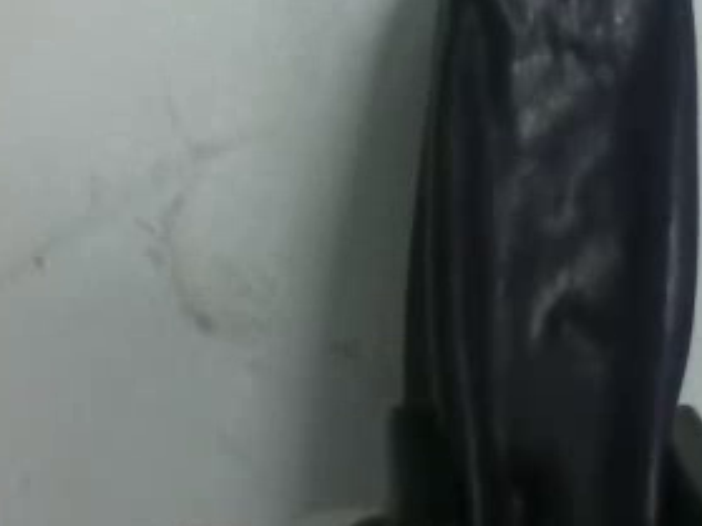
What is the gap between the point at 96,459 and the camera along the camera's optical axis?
218 mm

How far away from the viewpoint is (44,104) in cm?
22.5

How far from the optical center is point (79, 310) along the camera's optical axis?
0.221m

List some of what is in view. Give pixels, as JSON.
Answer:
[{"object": "eggplant", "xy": [559, 293]}]

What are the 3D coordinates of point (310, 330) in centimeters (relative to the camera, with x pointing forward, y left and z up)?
(22.6, 0.6, -1.0)

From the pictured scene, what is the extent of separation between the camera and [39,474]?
0.710 feet

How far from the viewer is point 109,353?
0.724 ft

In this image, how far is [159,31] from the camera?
0.230 metres

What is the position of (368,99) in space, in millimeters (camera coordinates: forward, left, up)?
(233, -3, 25)

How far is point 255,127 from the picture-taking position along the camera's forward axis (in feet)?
0.754

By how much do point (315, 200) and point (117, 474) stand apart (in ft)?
0.164

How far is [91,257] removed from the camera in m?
0.222

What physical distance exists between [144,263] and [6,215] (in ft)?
0.070

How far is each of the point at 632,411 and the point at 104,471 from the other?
8.3cm
